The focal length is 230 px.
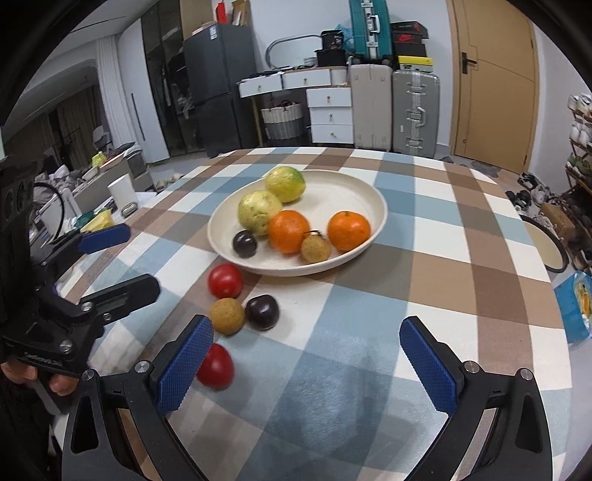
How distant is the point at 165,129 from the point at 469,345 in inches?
141.43

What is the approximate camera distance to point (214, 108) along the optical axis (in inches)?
74.35

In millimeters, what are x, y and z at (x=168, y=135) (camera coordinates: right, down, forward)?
(-1945, -1692, 2441)

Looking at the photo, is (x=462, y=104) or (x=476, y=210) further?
(x=462, y=104)

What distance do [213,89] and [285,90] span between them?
781mm

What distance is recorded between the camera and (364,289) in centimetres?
20.3

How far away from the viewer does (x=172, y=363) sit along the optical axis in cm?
6.7

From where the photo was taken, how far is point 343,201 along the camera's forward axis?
1.004ft

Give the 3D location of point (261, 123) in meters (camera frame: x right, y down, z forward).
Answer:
(-0.469, -1.378, 2.051)

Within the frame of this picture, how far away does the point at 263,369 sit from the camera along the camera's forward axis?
6.13 inches

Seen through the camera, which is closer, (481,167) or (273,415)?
(273,415)

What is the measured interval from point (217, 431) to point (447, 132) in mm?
2573

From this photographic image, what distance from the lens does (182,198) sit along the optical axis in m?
0.41

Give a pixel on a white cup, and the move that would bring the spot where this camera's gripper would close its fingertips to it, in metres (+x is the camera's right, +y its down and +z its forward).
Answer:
[122, 192], offset (-0.697, -0.275, 0.495)

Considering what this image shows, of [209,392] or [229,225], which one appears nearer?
[209,392]

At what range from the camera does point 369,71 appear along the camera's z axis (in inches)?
50.23

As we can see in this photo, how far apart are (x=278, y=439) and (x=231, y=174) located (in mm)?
482

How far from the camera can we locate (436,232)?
0.25 m
